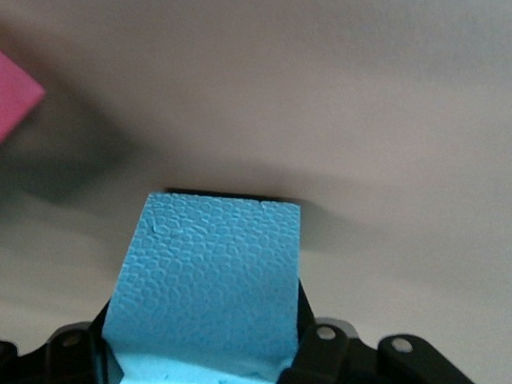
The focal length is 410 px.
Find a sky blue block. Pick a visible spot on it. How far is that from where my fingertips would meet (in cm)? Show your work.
Where the fingertips would meet: at (210, 293), depth ≈ 16.4 cm
Sky blue block: at (201, 321), depth ≈ 11.8 cm
Forward = object depth - fingertip depth = 11.8 - 16.4 = -4.6 cm
Right of the fingertips ≈ 0.0 cm
Down from the fingertips ≈ -0.8 cm
Distance = √(forward² + right² + down²) = √((-4.6)² + 0.0² + (-0.8)²) = 4.7 cm
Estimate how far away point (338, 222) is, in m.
0.16
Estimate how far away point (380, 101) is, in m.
0.13
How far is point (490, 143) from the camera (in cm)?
13.2
